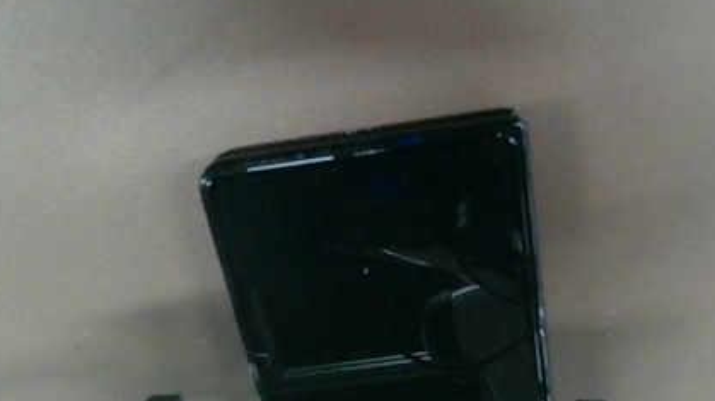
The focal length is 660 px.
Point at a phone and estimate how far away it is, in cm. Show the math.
Location: (377, 248)
Opposite edges: (251, 370), (545, 343)
Span in pixels = sqrt((545 - 251)^2 + (370 - 343)^2) = 295 px
Actual span ≈ 7.0 cm
Distance = focal length * actual span / span in pixels = 660 * 7.0 / 295 = 15.7 cm
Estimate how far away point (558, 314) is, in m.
0.166
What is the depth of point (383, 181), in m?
0.142
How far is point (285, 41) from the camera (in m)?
0.139
